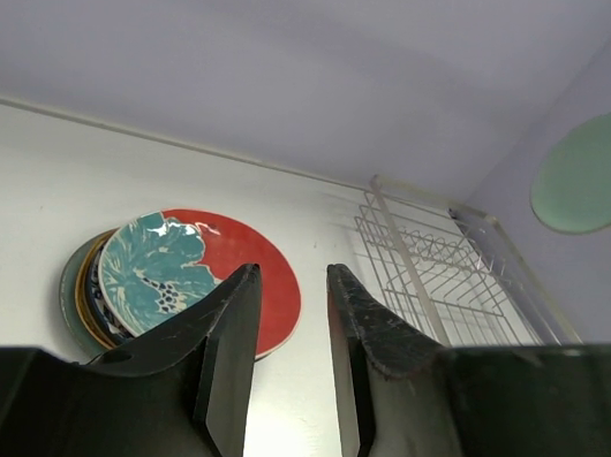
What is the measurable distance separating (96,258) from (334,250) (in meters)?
0.392

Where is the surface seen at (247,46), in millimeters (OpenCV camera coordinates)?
(-92, -288, 709)

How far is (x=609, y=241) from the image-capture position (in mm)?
822

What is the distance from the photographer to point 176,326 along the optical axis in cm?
9.2

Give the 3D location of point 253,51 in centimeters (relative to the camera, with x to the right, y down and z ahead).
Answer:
(-8.4, -28.4, 71.7)

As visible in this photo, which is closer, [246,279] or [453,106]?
[246,279]

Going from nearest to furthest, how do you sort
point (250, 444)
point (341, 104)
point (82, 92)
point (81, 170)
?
point (250, 444) < point (81, 170) < point (82, 92) < point (341, 104)

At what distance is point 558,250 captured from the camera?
35.51 inches

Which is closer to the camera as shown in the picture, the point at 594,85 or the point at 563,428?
the point at 563,428

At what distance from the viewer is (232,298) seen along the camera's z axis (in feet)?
0.353

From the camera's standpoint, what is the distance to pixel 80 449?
0.041m

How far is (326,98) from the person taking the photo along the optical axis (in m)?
0.817

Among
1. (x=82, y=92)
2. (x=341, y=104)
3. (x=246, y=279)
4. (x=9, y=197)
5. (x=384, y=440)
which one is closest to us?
(x=384, y=440)

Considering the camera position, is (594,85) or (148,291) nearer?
(148,291)

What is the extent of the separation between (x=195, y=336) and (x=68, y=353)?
0.392 meters

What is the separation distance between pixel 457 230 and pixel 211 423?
1.012 m

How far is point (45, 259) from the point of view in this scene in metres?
0.473

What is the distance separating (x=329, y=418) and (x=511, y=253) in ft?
2.207

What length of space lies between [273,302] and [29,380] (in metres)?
0.465

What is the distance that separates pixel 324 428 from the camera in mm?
478

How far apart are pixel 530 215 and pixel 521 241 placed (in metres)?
0.058

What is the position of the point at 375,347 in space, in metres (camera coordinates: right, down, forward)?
(0.012, 0.021, 0.078)

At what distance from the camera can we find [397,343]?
80 mm
